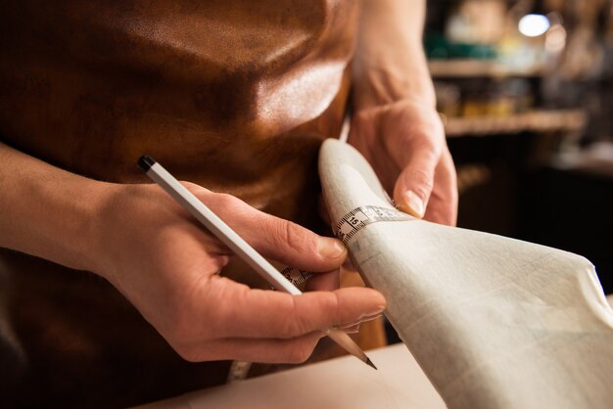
Prompt: Compute the depth of the white pencil @ (236, 244) in camera coordinates. [cm]
Response: About 42.8 cm from the camera.

Prompt: Please estimate the real-world length of the white pencil @ (236, 244), taking its longest visible dimension. [cm]
Response: I'd say 16.5 cm.

Prompt: teleop here, will the white pencil @ (236, 244) fit between the pads at 2 cm open?
Response: Yes.

